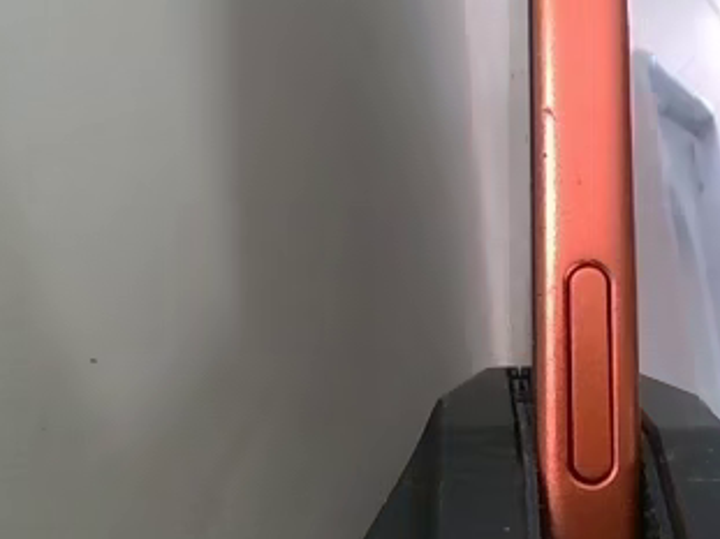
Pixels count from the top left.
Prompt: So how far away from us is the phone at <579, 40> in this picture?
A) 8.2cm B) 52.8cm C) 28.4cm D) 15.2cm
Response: A

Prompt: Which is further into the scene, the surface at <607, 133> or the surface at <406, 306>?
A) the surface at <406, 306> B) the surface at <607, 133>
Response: A

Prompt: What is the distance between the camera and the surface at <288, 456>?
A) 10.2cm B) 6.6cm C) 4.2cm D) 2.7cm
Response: A

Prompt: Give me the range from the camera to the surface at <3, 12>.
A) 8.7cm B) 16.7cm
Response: A

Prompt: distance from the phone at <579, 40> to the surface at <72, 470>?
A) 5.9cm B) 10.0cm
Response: A

